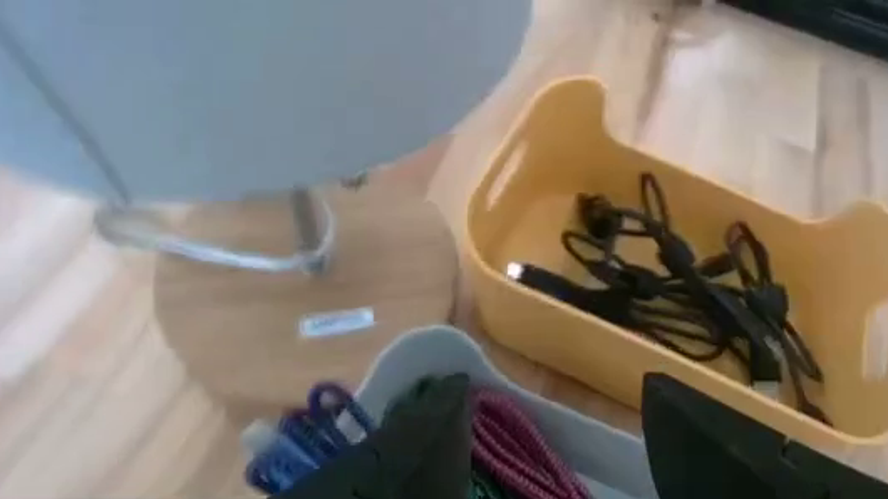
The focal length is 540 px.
the white lamp shade offset from gripper (L/R) - 0.070 meters to the left
left or right from the jaws to the yellow bin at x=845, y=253 - right
TCP approach offset of the yellow bin - 0.193 meters
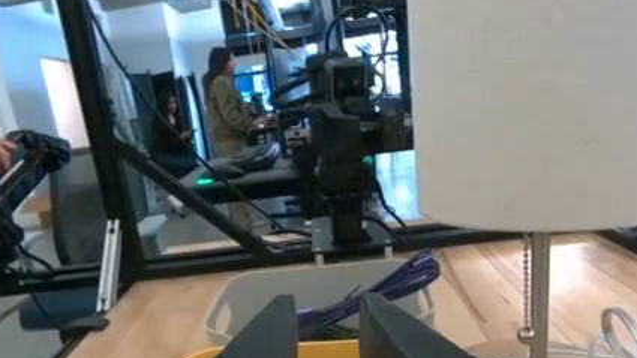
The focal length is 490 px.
the lamp shade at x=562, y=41 offset from gripper (L/R) - 0.125 meters to the right
TCP approach offset of the lamp shade - 0.156 meters
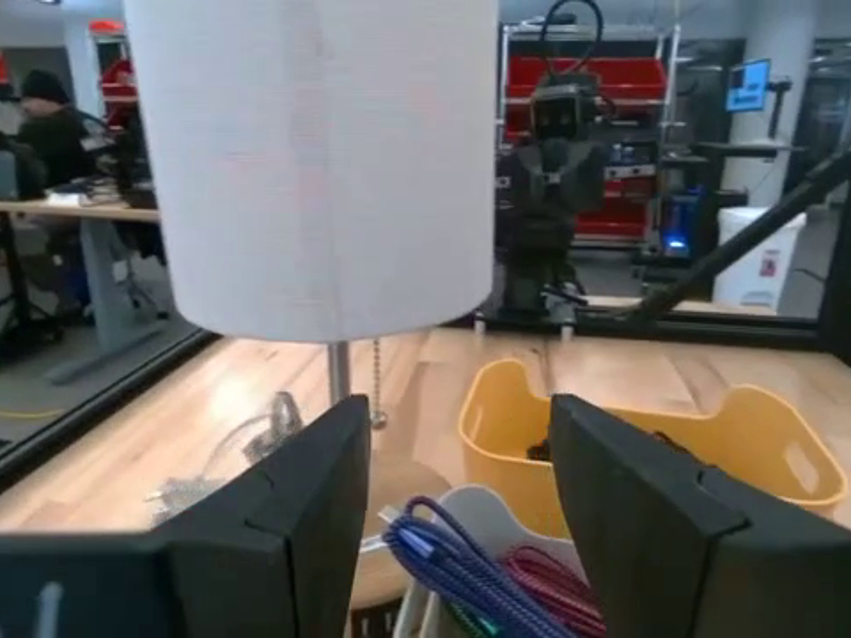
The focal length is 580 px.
the lamp shade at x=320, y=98 offset from gripper (L/R) - 0.043 meters to the left
TCP approach offset of the yellow bin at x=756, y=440 - 0.241 meters
